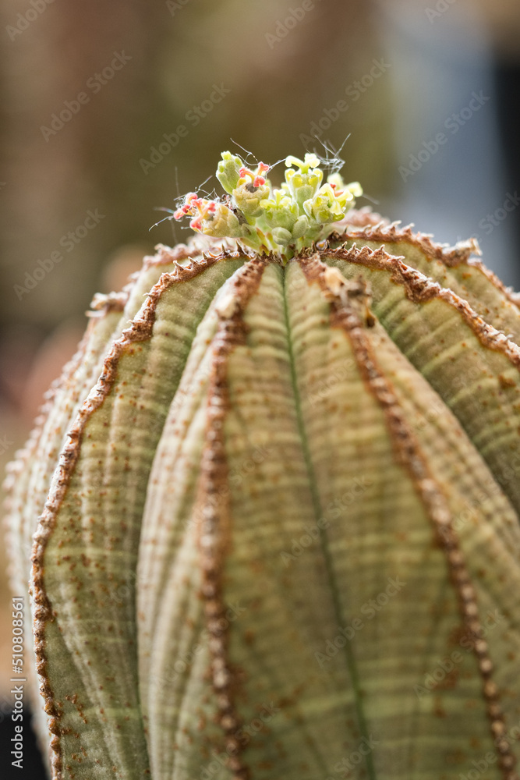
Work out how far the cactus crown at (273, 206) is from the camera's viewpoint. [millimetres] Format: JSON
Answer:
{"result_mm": 142}
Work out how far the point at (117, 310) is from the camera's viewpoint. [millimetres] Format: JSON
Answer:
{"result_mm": 155}
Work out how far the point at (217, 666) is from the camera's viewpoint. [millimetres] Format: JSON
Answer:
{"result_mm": 121}
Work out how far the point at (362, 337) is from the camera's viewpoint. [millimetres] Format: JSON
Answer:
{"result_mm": 127}
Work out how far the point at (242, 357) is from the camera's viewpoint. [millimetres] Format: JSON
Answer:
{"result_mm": 127}
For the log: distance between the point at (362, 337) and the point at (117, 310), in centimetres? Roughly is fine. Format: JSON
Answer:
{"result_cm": 4}
